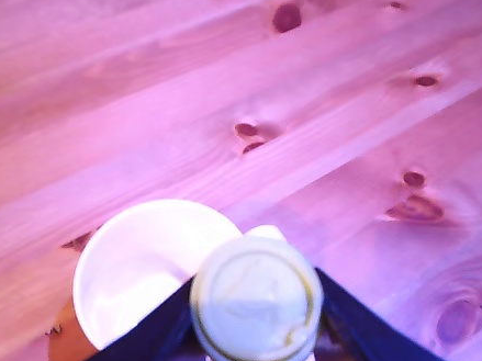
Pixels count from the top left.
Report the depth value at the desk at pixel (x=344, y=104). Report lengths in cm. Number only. 40.3
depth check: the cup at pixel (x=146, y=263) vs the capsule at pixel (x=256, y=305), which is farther cup
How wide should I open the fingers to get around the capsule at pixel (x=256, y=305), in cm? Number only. 3.0
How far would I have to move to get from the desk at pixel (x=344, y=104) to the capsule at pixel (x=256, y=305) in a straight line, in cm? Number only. 32.2
